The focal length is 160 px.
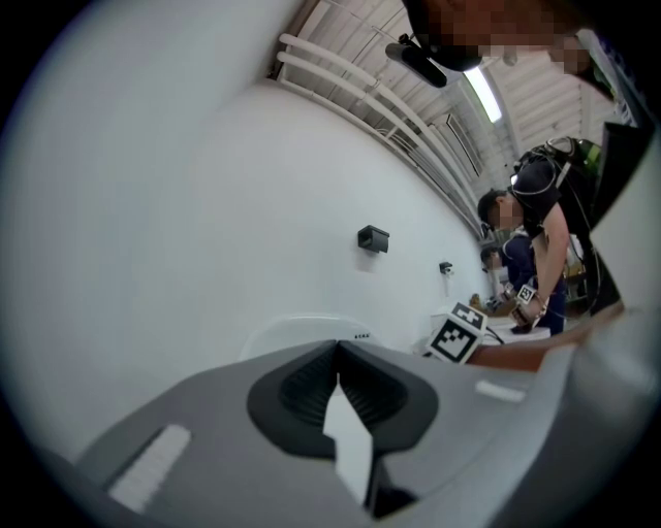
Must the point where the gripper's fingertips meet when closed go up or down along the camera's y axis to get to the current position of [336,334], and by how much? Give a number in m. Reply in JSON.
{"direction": "down", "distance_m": 0.131}

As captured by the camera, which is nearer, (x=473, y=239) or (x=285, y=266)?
(x=285, y=266)

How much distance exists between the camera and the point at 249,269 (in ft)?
1.85

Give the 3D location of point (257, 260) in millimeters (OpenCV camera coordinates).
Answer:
(-299, -12, 588)

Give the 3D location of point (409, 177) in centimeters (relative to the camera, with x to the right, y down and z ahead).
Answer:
(89.8, -99.9, 157.7)

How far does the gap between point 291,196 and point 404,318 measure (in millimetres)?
1001

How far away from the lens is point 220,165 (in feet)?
1.90

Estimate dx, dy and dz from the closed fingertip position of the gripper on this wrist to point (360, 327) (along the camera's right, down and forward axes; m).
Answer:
(0.073, 0.128, 0.308)

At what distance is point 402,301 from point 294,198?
0.91 metres

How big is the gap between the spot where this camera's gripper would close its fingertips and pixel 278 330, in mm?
259

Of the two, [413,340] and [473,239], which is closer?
[413,340]

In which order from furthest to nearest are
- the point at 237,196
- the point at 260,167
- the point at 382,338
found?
the point at 382,338 → the point at 260,167 → the point at 237,196

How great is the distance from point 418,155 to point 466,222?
213.7 centimetres

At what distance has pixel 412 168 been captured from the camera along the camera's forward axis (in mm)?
1728

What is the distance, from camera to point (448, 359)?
17.9 cm

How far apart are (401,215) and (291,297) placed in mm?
1112

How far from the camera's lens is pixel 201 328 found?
0.43 metres

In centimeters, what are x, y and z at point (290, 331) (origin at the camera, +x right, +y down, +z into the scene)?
(-9.4, 15.5, 33.0)

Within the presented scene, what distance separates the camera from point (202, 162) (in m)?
0.54

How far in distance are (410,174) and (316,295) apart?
1854mm

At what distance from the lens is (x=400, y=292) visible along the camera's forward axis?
0.98 meters

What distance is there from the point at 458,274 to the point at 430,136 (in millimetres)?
1757

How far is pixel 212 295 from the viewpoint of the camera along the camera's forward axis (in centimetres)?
47.3

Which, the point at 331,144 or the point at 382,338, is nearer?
the point at 382,338

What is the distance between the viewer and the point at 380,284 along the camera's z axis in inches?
35.46

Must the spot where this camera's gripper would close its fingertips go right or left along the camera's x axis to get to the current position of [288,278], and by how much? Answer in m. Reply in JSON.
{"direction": "left", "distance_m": 0.190}

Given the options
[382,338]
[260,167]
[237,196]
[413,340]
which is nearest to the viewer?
[237,196]
